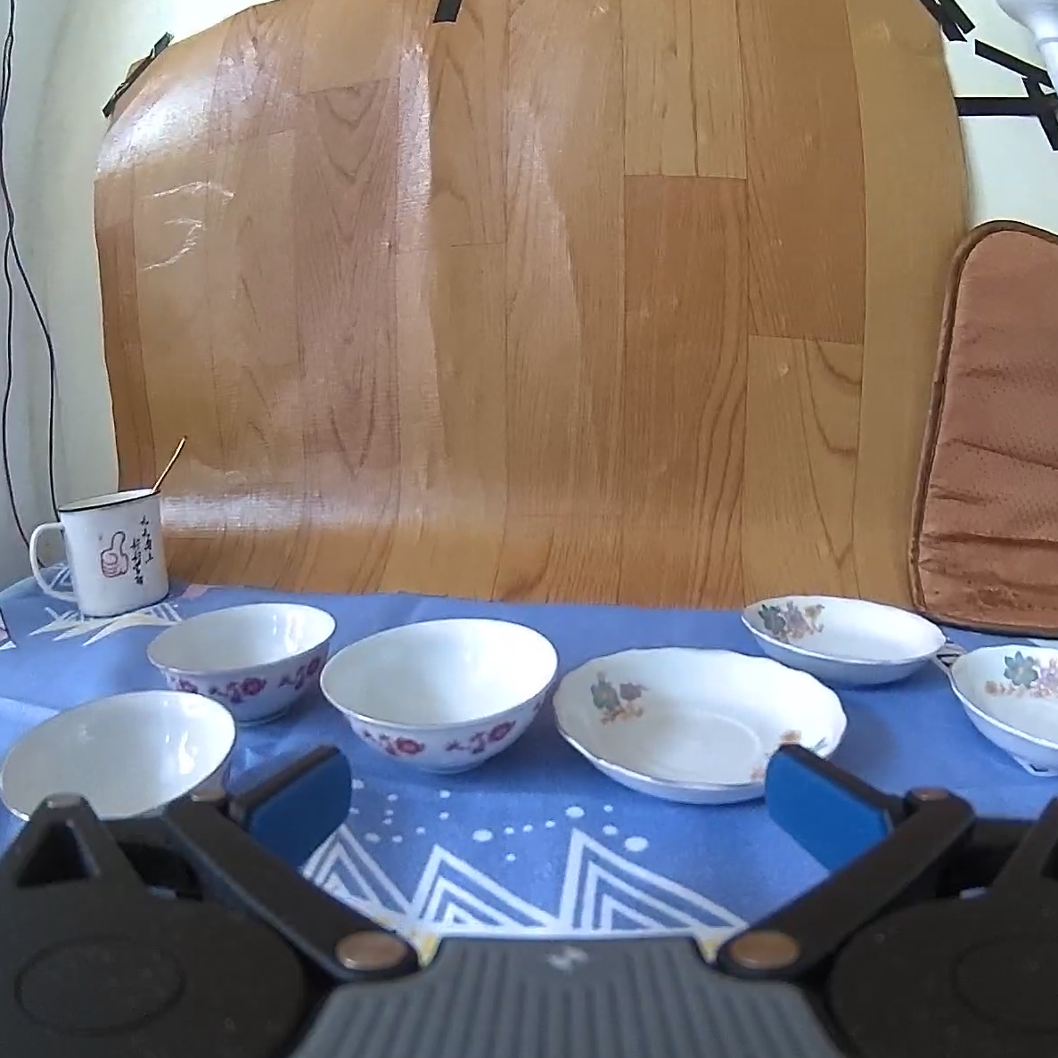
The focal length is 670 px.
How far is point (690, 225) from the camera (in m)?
0.419
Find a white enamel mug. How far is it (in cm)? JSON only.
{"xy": [112, 537], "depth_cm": 40.8}
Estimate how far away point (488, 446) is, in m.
0.497
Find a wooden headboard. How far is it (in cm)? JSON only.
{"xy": [558, 292], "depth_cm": 45.1}
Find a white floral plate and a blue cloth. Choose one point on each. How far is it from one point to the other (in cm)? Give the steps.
White floral plate: pixel (672, 723), depth ≈ 28.0 cm
Blue cloth: pixel (529, 840), depth ≈ 21.0 cm
Gap across the image ≈ 6.4 cm
Depth gap = 28.0 − 21.0 = 7.0 cm
Total distance = √(gap across the image² + depth gap²) = √(6.4² + 7.0²) = 9.5 cm
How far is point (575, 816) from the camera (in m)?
0.220
